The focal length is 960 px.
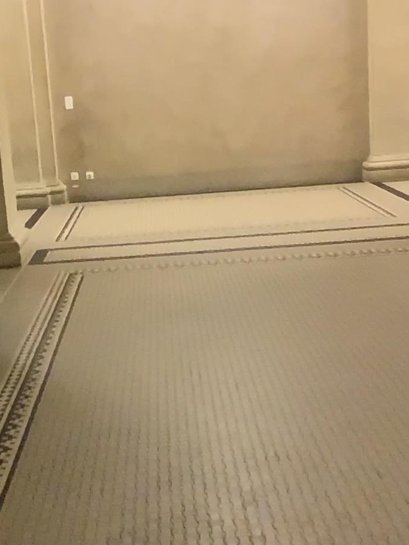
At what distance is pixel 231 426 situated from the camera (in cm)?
379

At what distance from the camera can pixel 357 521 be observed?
2.95 metres

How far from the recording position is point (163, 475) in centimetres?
335

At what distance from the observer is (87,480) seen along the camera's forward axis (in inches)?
131

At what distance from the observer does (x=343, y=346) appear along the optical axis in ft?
15.5

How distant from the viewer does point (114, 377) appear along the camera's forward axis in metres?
4.42
